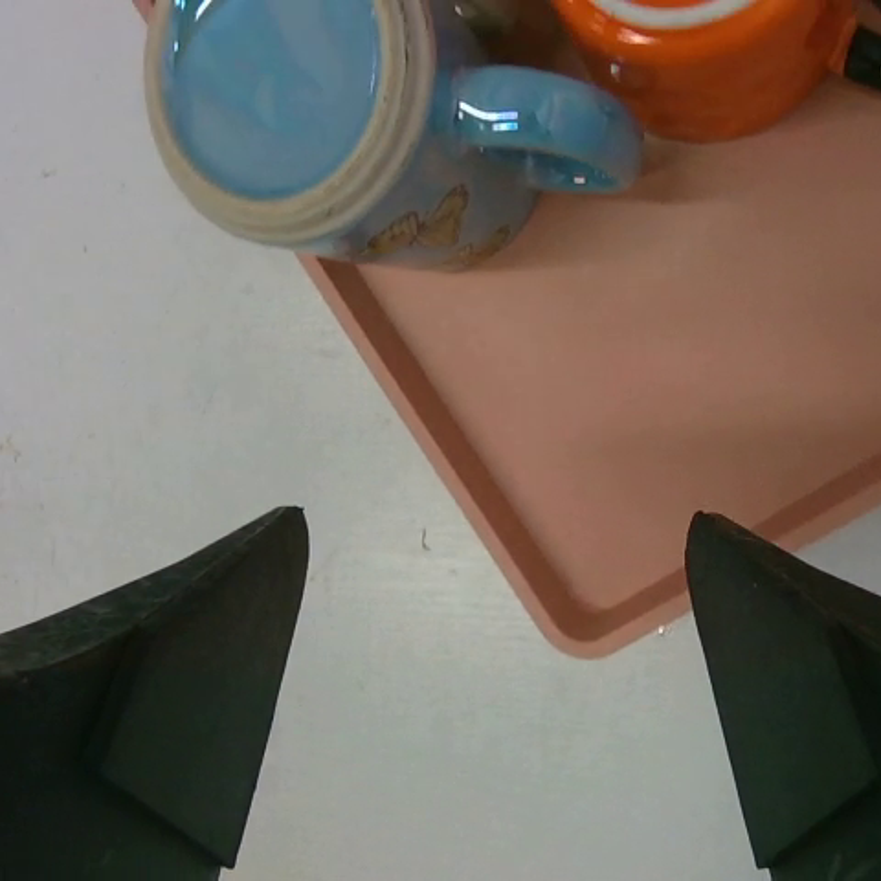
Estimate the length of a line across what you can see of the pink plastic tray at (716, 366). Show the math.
Actual size ≈ 14.9 cm
Edge pixels: (653, 145), (858, 514)
Size in pixels = √((858 - 653)² + (514 - 145)²) = 422 px
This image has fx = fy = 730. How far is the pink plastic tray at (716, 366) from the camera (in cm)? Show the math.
Distance from the camera = focal length · actual size / size in pixels = 730 · 14.9 / 422 = 25.8 cm
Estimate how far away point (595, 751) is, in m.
0.324
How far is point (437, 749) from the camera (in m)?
0.349
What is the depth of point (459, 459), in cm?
28.9
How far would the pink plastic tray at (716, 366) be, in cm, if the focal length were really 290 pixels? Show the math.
Distance from the camera = focal length · actual size / size in pixels = 290 · 14.9 / 422 = 10.2 cm
